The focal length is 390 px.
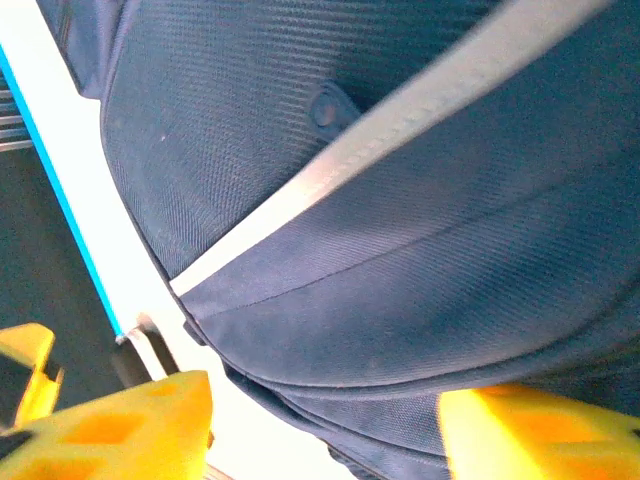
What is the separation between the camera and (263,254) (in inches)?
5.78

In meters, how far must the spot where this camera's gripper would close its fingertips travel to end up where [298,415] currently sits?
0.111

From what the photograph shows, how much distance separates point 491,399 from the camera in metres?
0.073

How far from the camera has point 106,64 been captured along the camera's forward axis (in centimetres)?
18.3

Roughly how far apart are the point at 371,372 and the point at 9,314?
2.097ft

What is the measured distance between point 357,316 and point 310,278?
0.88 inches

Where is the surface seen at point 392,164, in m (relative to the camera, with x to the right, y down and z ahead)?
(0.017, -0.019, 0.094)

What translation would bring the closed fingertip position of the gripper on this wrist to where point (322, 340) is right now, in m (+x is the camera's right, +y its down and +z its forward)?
(-0.001, -0.001, 0.043)

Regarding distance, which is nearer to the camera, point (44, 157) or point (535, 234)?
point (535, 234)

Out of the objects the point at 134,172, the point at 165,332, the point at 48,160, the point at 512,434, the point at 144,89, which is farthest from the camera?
the point at 48,160

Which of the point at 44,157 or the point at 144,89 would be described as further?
the point at 44,157

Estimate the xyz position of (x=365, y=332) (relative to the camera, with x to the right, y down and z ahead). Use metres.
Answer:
(0.013, 0.027, 0.119)

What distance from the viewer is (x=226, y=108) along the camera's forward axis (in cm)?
13.2

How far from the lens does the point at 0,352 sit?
0.759ft

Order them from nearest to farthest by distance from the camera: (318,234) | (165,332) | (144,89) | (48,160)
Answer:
(318,234), (144,89), (165,332), (48,160)

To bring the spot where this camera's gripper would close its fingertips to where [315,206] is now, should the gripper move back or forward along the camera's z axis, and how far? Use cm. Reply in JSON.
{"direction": "forward", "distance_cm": 2.5}

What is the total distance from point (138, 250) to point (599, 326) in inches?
17.57

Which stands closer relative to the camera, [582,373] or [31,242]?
[582,373]

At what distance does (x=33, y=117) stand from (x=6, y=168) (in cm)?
10.2

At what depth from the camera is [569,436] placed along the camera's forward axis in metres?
0.066

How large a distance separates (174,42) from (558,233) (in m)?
0.133

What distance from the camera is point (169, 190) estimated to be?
0.184 meters

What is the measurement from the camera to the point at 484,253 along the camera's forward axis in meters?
0.086

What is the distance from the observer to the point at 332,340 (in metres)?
0.132

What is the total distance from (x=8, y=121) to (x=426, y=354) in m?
0.708

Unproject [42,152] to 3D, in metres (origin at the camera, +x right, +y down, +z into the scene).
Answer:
(-0.412, -0.135, 0.572)

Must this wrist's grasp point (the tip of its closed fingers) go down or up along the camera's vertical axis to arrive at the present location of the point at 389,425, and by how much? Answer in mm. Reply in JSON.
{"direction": "down", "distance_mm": 30}
